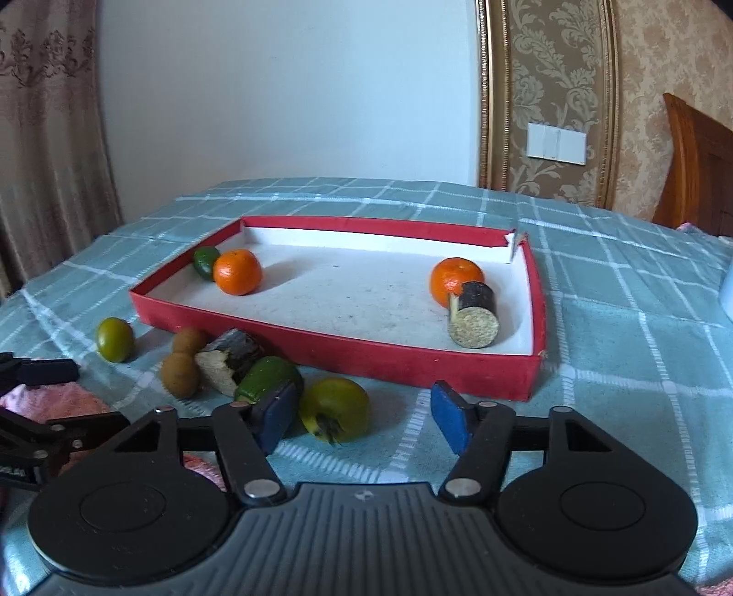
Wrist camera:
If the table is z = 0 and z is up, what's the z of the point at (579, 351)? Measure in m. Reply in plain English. Relative to the table, the height of the point at (579, 351) is 0.000 m.
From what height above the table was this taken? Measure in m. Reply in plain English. The camera is 0.150 m above the table.
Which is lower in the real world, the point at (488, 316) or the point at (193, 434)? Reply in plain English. Of the point at (488, 316) and the point at (193, 434), the point at (488, 316) is lower.
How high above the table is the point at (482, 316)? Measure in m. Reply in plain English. The point at (482, 316) is 0.028 m above the table.
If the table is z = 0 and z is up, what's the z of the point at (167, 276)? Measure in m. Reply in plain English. Measured up from the table, the point at (167, 276) is at 0.023 m.
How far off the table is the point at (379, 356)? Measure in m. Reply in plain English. The point at (379, 356) is 0.024 m above the table.
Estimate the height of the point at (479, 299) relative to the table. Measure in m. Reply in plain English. Measured up from the table, the point at (479, 299) is at 0.034 m.
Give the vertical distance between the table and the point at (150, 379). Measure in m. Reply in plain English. The point at (150, 379) is 0.000 m above the table.
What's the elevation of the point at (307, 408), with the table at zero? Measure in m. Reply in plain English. The point at (307, 408) is 0.023 m above the table.
